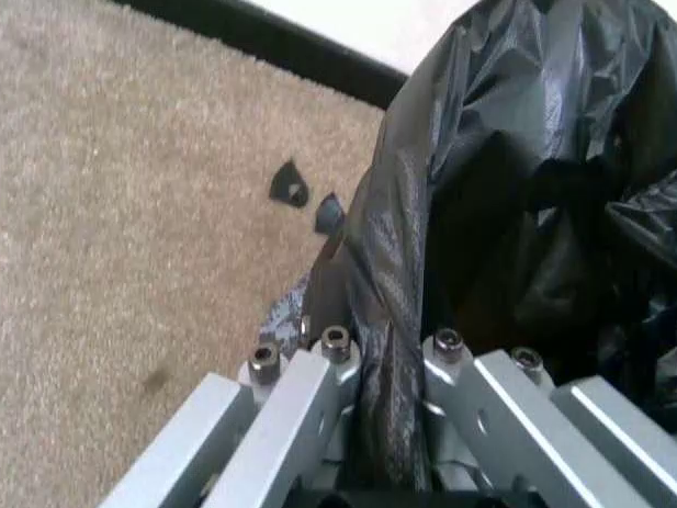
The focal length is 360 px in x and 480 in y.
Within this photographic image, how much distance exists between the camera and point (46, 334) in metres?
0.27

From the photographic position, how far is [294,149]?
17.08 inches

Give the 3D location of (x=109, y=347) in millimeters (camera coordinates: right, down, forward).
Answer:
(-185, 57, 284)

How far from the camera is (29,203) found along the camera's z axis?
0.970 ft

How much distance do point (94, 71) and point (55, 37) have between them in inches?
1.63

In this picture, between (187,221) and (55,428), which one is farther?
(187,221)

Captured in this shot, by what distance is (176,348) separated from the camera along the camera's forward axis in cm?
30.7

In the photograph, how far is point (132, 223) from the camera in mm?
327

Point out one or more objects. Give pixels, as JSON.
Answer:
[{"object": "film", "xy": [391, 418]}]

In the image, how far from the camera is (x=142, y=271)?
0.32m

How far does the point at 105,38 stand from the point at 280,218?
0.760ft

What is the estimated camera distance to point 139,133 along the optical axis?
0.36 m

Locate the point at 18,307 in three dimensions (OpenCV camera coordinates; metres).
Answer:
(-0.243, 0.031, 0.267)

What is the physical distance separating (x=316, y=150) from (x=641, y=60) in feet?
1.13

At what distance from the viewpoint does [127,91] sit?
36.5 cm

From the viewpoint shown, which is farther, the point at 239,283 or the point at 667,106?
the point at 239,283

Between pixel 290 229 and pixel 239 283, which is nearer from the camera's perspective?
pixel 239 283

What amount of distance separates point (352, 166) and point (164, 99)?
228mm
